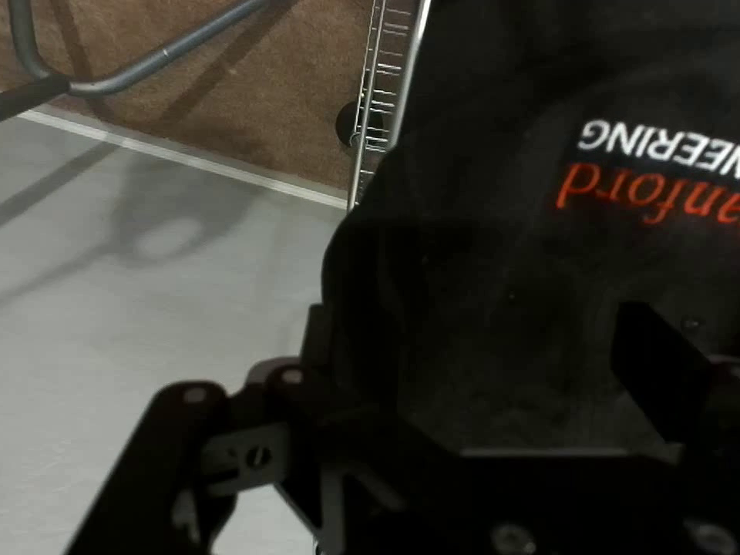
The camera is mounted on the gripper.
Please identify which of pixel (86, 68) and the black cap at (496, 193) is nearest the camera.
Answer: The black cap at (496, 193)
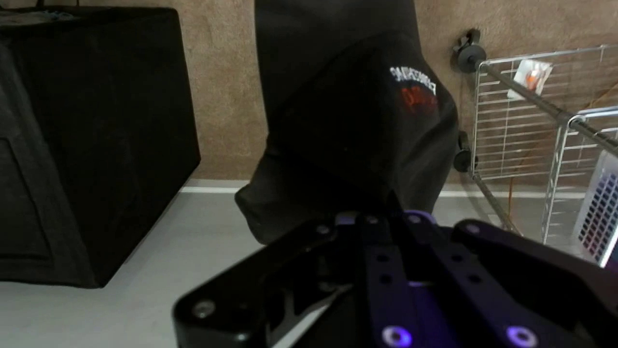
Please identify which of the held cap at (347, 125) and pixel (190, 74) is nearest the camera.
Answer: The held cap at (347, 125)
